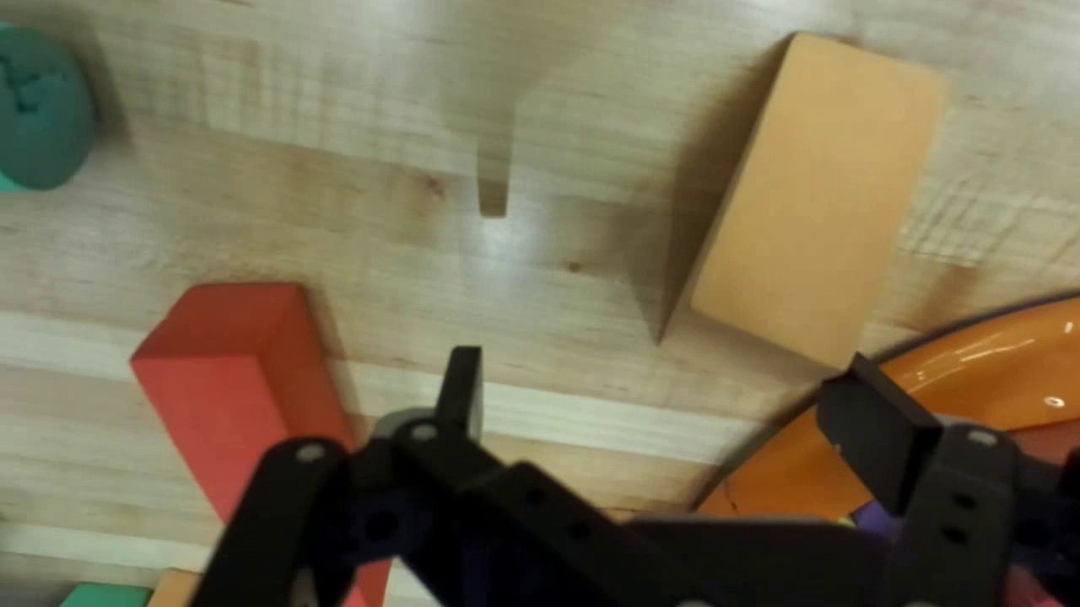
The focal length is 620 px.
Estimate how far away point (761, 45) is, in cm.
14.9
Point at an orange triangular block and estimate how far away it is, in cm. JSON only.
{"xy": [818, 203], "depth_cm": 13.6}
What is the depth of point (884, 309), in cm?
19.5
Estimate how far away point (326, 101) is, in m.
0.162
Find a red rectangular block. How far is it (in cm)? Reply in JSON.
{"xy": [219, 395], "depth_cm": 17.6}
